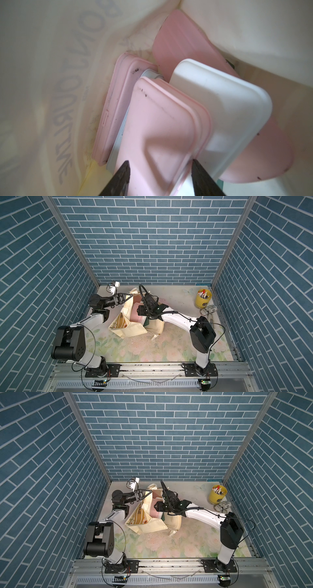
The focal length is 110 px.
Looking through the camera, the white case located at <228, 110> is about 0.09 m away.
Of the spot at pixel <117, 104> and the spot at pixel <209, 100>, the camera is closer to the spot at pixel <209, 100>.
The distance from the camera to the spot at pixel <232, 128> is 0.09 m.
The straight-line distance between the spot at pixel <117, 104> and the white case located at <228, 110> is 0.15 m.
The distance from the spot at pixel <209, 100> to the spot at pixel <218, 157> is 0.05 m.
